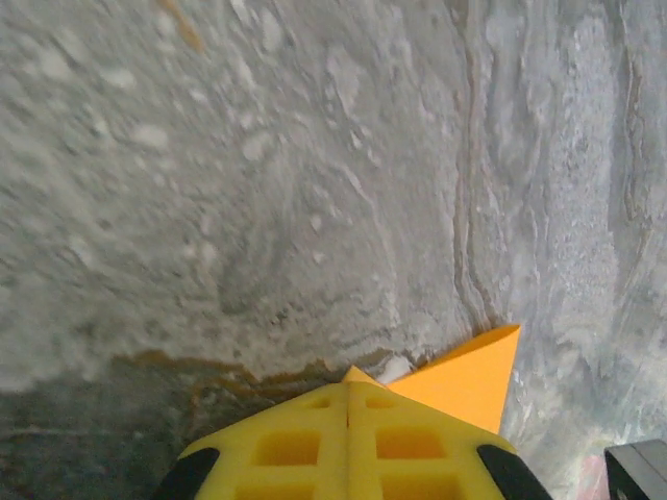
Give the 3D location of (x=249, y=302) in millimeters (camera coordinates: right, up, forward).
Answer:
(-16, -9, 71)

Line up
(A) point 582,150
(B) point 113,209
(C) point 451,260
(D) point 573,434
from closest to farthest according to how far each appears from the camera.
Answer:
(B) point 113,209 → (C) point 451,260 → (A) point 582,150 → (D) point 573,434

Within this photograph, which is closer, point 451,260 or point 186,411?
point 186,411

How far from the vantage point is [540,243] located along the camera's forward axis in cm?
14.0

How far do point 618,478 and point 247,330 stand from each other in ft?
0.593

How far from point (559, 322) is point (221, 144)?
0.540ft

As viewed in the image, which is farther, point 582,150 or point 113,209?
point 582,150

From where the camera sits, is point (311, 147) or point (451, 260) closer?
point (311, 147)

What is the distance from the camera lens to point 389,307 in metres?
0.097

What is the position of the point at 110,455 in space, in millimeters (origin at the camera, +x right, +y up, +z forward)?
(-35, -32, 62)

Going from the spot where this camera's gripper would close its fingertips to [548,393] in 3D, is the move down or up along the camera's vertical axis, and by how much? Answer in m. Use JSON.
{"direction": "down", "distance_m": 0.031}

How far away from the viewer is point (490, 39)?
3.75 inches

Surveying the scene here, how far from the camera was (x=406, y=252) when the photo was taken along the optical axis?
0.095 meters

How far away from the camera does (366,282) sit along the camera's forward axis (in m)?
0.089

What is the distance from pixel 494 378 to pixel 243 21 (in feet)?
0.416

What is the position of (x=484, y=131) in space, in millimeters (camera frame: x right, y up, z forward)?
(37, 30, 103)

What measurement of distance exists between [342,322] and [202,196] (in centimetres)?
4.1

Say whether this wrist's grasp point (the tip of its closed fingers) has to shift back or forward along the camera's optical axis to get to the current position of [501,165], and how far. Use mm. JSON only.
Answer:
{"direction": "forward", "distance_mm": 19}

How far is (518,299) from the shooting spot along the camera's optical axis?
0.463 feet

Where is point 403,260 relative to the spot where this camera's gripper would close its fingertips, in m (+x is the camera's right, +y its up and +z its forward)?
(0.014, 0.033, 0.003)

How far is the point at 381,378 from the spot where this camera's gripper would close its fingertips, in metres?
0.013

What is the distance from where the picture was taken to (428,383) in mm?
113

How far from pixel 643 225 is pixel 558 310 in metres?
0.097

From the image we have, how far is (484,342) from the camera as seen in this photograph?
127mm

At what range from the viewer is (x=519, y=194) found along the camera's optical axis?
0.402ft

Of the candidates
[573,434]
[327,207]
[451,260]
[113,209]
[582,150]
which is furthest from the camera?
[573,434]
